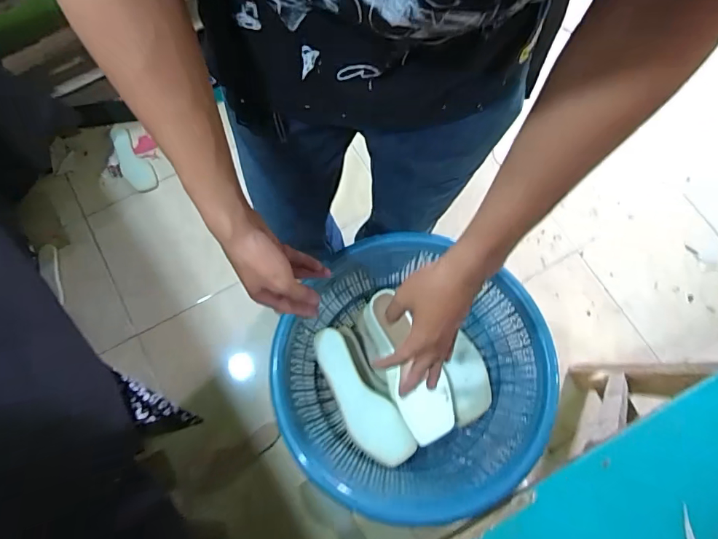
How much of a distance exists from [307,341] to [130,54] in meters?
0.478

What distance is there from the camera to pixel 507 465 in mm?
595

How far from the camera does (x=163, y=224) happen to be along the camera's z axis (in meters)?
1.326

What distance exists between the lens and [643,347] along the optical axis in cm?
122.0

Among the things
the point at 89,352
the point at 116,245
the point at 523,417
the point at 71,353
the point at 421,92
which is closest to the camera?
the point at 421,92

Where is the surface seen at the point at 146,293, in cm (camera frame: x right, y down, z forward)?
(-62.1, 6.9, 128.3)

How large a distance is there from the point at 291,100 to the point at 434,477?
579 millimetres

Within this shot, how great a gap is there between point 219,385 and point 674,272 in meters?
1.383

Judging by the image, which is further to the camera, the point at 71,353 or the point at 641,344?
the point at 641,344

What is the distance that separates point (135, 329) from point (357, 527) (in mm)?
806

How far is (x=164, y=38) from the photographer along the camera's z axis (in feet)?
1.069

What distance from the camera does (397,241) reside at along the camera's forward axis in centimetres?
65.5

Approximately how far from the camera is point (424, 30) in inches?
12.06

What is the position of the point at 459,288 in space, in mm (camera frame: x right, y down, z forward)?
(99, 18, 433)

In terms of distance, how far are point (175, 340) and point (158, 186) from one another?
0.475m

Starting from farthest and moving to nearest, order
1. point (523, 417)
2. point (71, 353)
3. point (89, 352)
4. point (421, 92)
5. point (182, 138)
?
point (89, 352), point (71, 353), point (523, 417), point (421, 92), point (182, 138)

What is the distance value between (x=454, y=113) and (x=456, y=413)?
0.465m

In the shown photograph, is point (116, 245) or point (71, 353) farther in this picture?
point (116, 245)

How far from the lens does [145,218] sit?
1.335 m

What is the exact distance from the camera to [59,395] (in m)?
0.765

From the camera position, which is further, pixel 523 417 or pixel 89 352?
pixel 89 352

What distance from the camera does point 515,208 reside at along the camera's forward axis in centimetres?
38.9

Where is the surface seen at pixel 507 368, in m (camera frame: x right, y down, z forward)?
(0.235, 0.158, 0.697)
